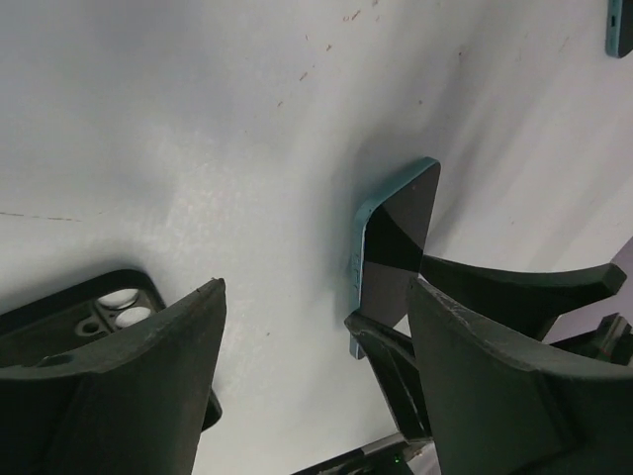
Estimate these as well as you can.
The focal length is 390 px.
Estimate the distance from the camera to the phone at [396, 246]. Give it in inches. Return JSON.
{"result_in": 9.7}
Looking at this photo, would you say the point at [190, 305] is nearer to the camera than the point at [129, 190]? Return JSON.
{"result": true}
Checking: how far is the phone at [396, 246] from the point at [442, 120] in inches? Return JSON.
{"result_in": 3.2}
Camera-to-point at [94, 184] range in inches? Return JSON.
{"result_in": 5.6}
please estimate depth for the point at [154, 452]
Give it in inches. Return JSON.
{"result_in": 3.4}
